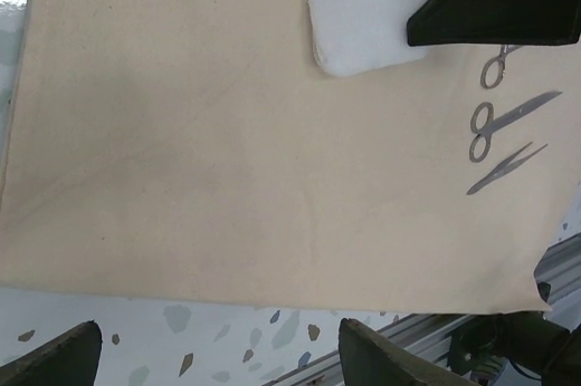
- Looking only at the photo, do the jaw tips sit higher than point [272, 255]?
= no
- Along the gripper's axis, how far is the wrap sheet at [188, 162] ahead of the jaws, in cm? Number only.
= 11.6
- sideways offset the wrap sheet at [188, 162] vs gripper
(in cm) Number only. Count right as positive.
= -2.2
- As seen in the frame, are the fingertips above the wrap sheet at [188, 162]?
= no
